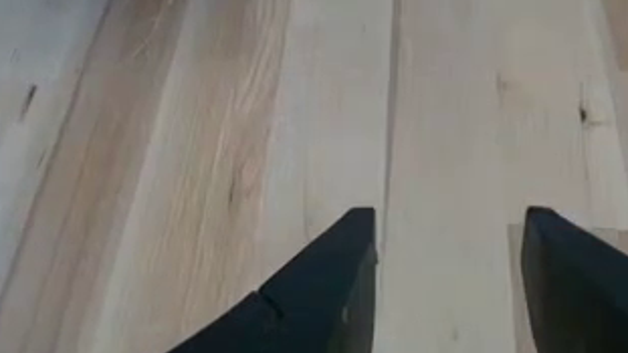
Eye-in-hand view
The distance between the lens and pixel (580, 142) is 24 cm.
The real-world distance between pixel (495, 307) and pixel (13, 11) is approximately 23 cm.
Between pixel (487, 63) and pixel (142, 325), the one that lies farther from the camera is pixel (487, 63).
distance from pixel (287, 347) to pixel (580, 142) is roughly 21 cm
